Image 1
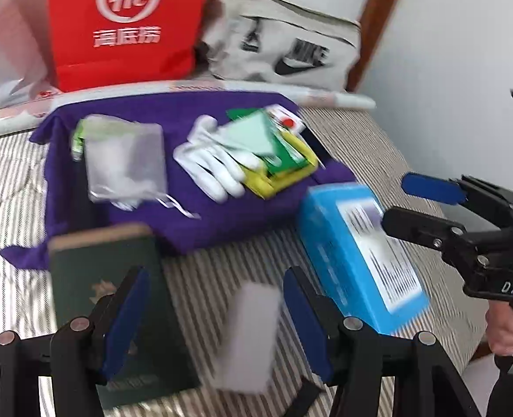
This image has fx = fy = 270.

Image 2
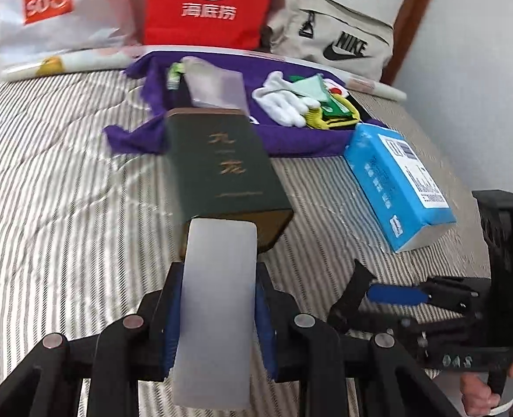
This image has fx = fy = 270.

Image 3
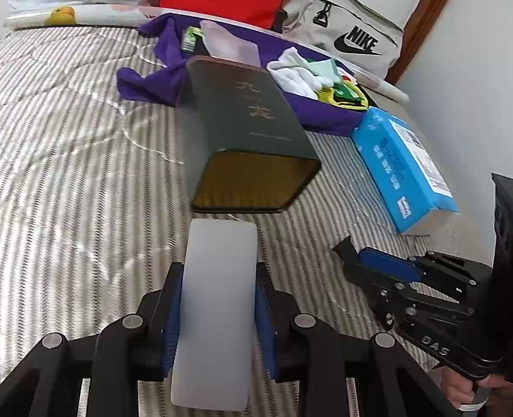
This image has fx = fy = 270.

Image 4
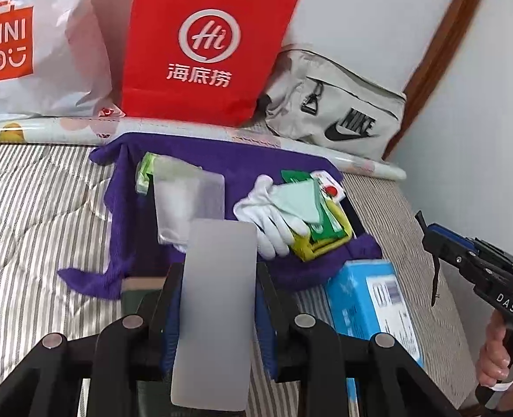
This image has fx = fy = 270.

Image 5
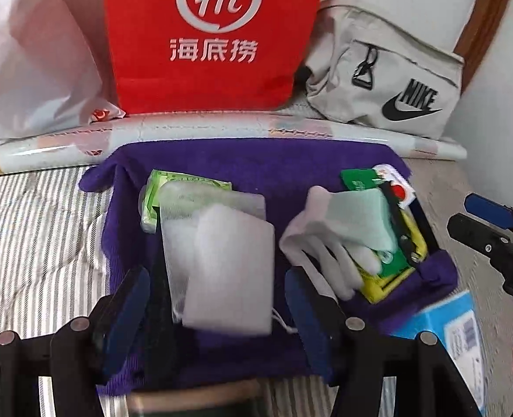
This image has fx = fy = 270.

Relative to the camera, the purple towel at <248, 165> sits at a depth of 27.0 centimetres.
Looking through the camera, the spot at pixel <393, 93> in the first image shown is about 61.9 centimetres away.
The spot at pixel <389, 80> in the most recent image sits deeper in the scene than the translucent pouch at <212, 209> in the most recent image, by 13.1 centimetres.
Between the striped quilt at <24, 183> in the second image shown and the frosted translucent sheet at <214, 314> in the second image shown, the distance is 24.0 centimetres.
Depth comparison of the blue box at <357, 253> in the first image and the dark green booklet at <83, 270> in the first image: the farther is the blue box.
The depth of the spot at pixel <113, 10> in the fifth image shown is 18.0 centimetres.
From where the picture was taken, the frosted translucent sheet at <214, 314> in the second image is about 10.4 centimetres away.
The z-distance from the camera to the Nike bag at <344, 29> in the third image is 46.0 centimetres.
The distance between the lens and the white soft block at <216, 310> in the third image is 10.6 centimetres.
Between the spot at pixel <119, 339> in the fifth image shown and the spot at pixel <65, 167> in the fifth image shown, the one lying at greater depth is the spot at pixel <65, 167> in the fifth image shown.
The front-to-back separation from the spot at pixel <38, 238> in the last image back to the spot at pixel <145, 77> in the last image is 7.0 centimetres.
